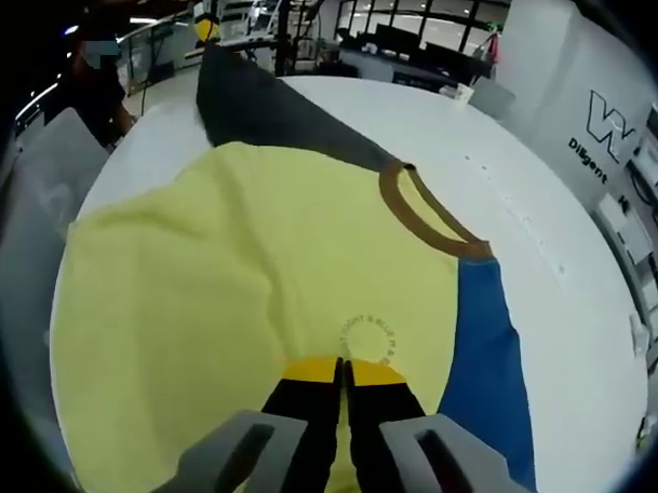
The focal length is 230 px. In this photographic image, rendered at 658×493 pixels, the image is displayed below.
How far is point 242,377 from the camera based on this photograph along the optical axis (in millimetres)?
106

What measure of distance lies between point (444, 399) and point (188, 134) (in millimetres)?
419

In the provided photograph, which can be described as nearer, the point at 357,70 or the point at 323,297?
the point at 323,297

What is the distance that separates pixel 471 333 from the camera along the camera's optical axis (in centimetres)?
13.0

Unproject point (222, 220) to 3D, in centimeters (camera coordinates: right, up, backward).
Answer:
(-8.7, 2.1, -17.1)

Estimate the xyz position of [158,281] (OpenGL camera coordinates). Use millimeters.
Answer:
(-127, -24, -134)

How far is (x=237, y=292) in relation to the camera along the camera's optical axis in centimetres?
13.6

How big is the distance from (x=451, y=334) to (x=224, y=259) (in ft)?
0.542

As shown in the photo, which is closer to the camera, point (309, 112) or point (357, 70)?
point (309, 112)

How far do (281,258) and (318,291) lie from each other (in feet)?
0.114

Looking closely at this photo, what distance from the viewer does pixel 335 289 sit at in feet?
0.469

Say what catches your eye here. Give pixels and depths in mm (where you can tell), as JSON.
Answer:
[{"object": "grey sleeve", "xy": [266, 105]}, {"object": "blue sleeve", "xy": [483, 351], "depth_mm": 123}, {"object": "brown collar", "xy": [429, 213], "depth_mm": 199}]

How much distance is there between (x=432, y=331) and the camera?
13.0cm

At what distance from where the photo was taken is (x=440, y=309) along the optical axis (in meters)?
0.140

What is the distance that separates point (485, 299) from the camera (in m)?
0.148

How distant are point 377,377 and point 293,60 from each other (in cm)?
447.2

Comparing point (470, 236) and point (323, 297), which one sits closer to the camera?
point (323, 297)

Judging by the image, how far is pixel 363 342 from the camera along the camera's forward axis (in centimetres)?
12.3
